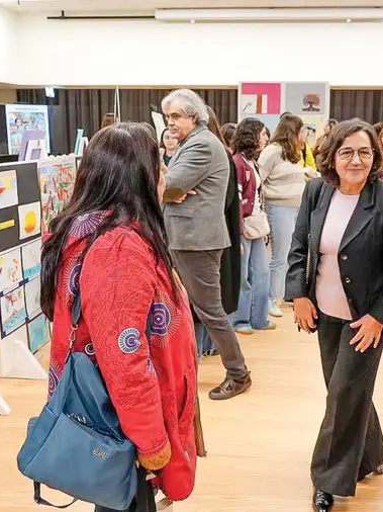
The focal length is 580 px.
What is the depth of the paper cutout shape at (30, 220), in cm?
350.0
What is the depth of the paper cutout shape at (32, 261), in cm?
357.2
